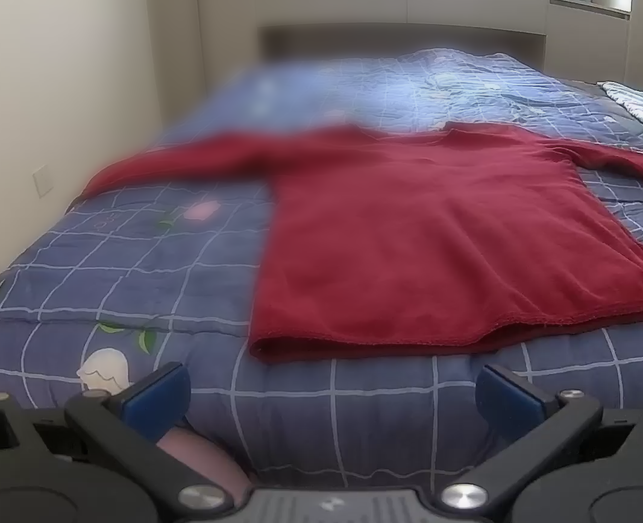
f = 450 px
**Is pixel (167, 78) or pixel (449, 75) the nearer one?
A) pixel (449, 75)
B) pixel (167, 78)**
A

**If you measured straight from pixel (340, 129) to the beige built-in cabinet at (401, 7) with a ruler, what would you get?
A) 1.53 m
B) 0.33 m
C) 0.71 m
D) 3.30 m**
A

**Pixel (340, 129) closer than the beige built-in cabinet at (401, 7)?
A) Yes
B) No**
A

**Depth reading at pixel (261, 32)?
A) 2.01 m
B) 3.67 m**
A

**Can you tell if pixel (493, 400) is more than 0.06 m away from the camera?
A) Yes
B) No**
A

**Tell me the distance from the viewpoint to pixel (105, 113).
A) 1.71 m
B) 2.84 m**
A

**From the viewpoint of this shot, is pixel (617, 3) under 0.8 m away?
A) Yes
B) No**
B

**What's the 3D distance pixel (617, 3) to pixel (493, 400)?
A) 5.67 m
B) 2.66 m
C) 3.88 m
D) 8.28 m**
B

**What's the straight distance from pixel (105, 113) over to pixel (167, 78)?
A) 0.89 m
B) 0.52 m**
B

